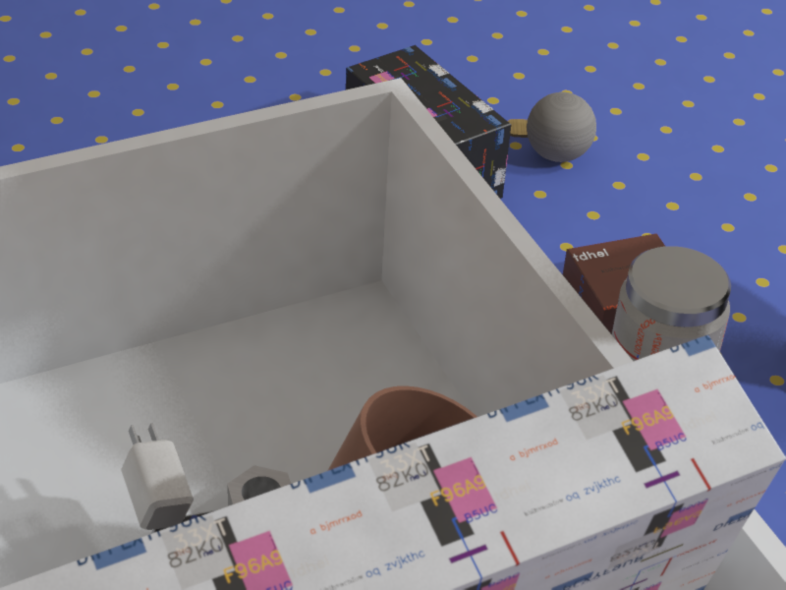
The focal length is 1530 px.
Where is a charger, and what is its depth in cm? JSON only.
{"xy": [156, 482], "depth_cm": 88.7}
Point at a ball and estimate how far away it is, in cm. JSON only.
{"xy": [561, 127], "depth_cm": 121.9}
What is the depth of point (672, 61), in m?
1.382
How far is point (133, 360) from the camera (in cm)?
105.7
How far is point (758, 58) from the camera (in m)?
1.392
